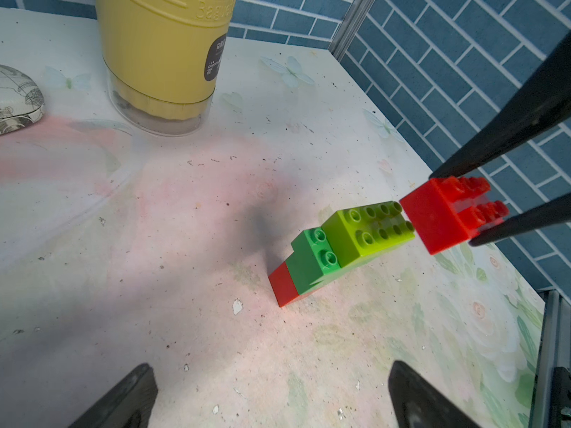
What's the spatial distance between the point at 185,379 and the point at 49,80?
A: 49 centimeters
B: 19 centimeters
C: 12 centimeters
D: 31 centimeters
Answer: D
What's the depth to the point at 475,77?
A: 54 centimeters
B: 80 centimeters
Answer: A
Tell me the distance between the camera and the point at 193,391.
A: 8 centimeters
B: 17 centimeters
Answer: B
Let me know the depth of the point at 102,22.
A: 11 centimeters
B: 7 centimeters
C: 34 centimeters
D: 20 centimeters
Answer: D
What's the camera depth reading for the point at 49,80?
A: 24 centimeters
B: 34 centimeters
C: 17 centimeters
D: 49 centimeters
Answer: A
